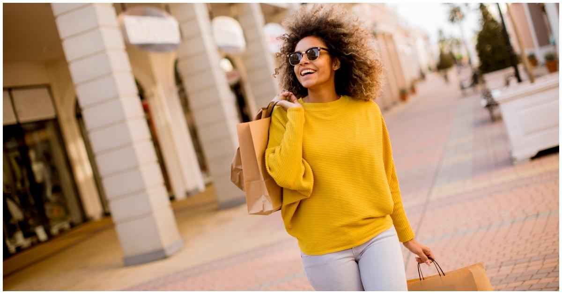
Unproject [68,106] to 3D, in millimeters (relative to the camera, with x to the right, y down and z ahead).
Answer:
(-5855, -1127, 16297)

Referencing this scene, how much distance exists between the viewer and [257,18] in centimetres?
1540

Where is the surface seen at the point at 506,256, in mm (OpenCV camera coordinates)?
(1905, 926, 4996)

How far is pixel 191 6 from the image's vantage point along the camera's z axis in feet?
40.4

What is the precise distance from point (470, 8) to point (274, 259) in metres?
17.6

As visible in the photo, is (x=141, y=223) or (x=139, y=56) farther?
(x=139, y=56)

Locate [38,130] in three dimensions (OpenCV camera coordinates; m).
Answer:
(-6.24, -0.42, 15.23)

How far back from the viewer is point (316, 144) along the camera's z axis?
8.43 feet

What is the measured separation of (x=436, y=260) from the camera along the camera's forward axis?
5.54 m

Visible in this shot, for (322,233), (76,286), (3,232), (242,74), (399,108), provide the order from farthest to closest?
(399,108) > (242,74) > (3,232) > (76,286) > (322,233)

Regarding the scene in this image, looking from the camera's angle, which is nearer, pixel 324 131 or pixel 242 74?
pixel 324 131

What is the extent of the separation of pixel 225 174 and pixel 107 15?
473cm

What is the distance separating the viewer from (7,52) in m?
13.6

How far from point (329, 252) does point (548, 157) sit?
745 centimetres

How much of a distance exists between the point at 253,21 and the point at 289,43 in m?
12.7

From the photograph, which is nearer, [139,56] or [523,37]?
[139,56]

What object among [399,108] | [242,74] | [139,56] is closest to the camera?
[139,56]

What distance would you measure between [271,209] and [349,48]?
2.85ft

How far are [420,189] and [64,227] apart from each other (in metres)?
10.2

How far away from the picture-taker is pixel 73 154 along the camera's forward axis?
16.3 metres

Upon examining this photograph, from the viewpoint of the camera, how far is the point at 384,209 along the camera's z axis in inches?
103

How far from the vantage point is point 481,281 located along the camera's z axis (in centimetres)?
258

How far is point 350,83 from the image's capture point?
280 centimetres
